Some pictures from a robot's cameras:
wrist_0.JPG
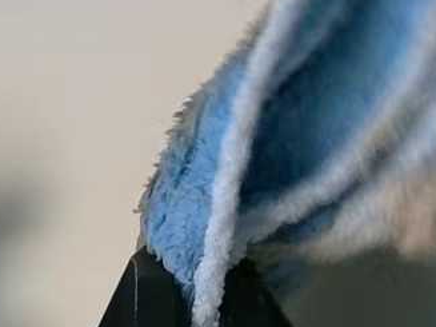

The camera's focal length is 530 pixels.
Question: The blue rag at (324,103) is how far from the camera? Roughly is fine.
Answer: 12 centimeters.

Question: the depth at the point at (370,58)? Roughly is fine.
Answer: 12 centimeters.

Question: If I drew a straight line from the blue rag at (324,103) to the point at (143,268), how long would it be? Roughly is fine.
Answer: 5 centimeters.

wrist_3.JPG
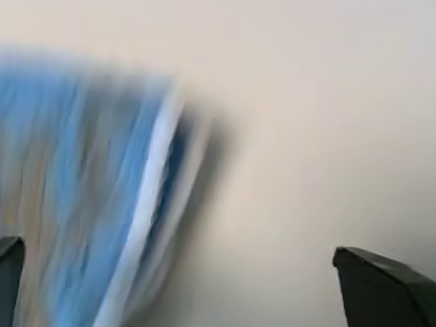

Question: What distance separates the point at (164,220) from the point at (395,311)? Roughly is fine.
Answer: 11 centimeters.

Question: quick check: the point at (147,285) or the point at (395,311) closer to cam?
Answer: The point at (395,311).

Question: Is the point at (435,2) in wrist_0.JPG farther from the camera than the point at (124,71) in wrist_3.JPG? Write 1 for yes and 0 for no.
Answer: 0

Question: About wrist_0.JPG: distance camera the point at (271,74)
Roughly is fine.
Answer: 11 centimeters.

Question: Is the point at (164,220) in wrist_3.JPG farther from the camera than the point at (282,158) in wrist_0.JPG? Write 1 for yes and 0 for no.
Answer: 1

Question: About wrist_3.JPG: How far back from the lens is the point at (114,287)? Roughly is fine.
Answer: 17 centimeters.

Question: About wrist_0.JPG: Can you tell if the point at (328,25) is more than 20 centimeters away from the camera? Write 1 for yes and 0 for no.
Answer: 0

